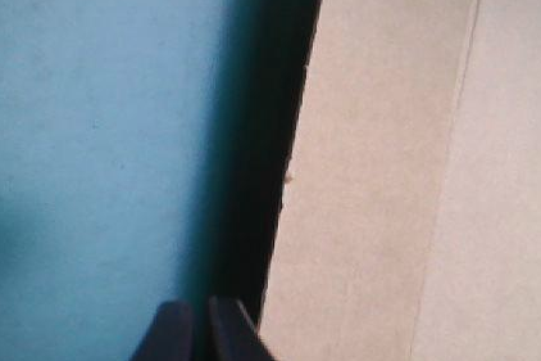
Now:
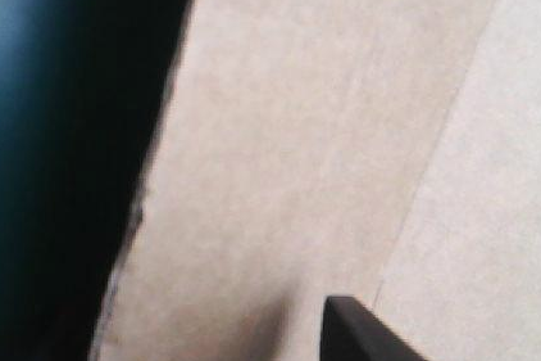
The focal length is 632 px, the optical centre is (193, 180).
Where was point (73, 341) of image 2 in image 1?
on the gripper
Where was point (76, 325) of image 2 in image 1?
on the gripper
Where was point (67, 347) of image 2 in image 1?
on the gripper
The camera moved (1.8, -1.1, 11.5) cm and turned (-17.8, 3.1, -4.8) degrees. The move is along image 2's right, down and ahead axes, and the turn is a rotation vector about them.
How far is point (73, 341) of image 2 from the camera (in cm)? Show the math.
Same point in image 1: it moves with the camera, so can't triangulate
Depth by eye ≈ 11.1 cm
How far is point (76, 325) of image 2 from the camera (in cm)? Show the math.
Same point in image 1: it moves with the camera, so can't triangulate
Depth by eye ≈ 11.4 cm
